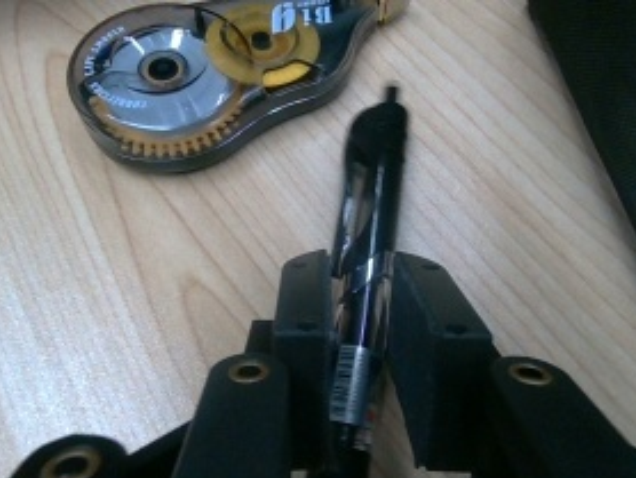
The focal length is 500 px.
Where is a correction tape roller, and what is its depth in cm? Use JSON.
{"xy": [191, 74], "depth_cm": 12.8}
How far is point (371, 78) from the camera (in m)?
0.146
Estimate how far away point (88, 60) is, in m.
0.125
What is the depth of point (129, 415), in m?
0.104
